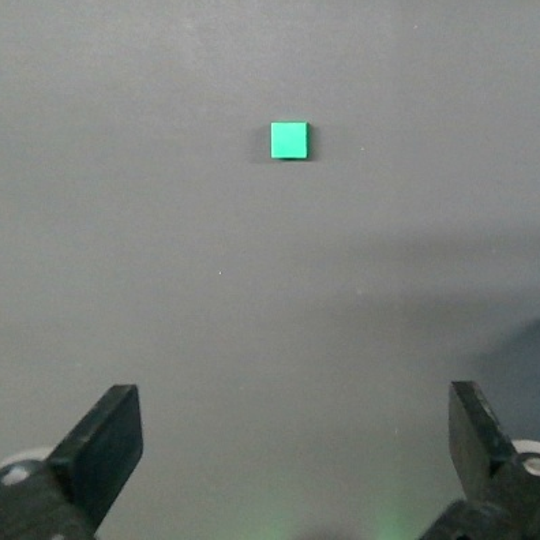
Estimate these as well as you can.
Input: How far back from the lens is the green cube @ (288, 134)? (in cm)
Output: 53.4 cm.
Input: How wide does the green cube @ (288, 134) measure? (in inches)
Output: 1.4 in.
